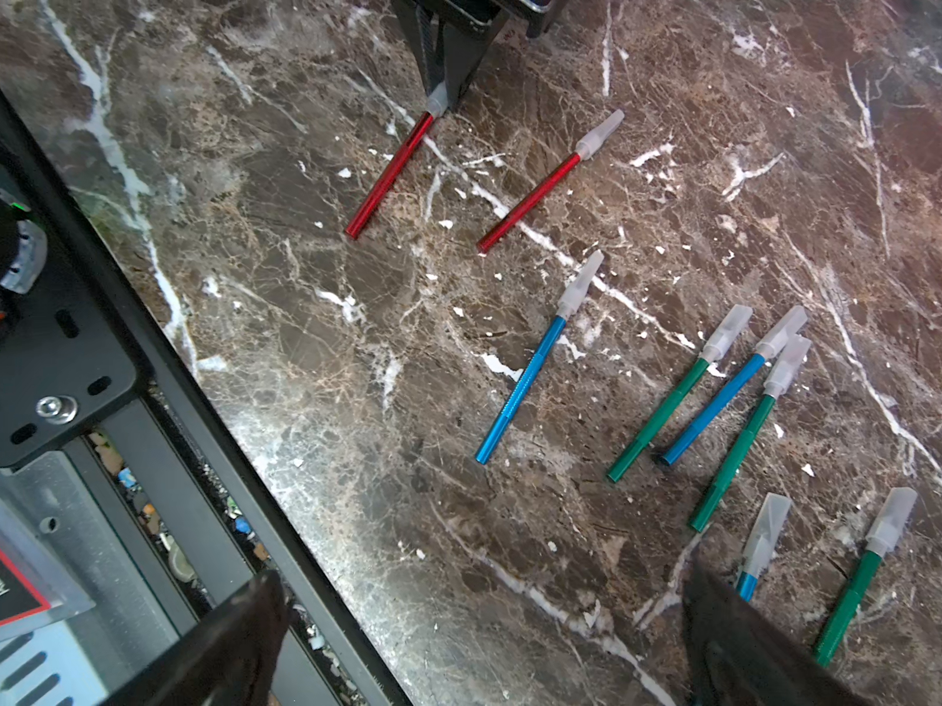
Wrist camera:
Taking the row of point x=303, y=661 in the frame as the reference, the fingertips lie above it.
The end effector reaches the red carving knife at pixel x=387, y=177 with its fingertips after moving 2.3 inches to the left, 2.9 inches up and 8.1 inches forward.
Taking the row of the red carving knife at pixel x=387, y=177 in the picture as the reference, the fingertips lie below it.
